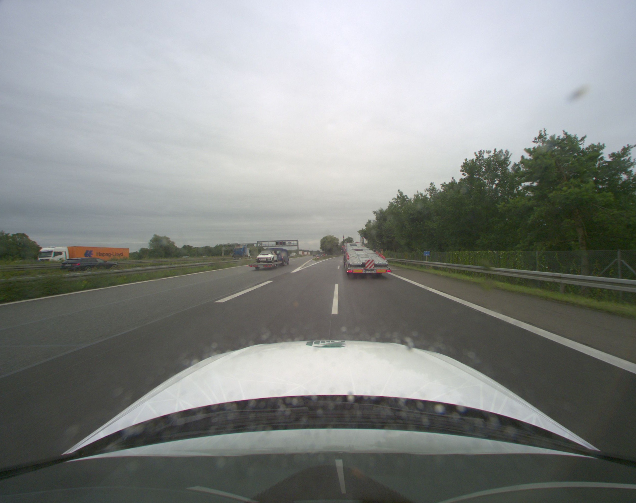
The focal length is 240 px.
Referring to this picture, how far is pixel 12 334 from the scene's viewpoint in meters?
4.67

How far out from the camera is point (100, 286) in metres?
11.3

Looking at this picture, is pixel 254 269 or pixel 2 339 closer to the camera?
pixel 2 339

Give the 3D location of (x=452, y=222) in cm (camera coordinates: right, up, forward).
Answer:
(1187, 245, 2181)

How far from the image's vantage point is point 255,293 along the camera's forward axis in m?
9.49

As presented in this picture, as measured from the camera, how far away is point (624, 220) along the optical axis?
35.7ft

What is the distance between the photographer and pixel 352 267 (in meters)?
14.8

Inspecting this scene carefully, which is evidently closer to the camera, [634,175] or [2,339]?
[2,339]

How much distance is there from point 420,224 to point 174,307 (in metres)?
28.7

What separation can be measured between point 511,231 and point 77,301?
88.8 feet

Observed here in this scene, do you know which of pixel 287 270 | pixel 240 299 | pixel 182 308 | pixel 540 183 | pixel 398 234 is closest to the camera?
pixel 182 308

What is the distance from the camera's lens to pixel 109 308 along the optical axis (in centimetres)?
702

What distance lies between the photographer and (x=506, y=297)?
803 cm

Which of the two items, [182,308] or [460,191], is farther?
[460,191]

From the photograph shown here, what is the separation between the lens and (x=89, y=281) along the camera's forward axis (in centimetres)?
1116

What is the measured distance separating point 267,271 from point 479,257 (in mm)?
16164

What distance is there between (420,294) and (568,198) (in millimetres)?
9887

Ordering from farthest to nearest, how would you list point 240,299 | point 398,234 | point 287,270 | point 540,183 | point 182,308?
point 398,234, point 287,270, point 540,183, point 240,299, point 182,308

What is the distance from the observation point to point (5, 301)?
26.2 ft

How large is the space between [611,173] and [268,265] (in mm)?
23978

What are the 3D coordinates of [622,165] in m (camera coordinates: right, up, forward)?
(17.64, 4.93, 14.00)

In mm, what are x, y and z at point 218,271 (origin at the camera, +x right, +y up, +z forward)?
(-9747, -1970, 22226)

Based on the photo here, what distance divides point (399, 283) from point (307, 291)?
484 centimetres
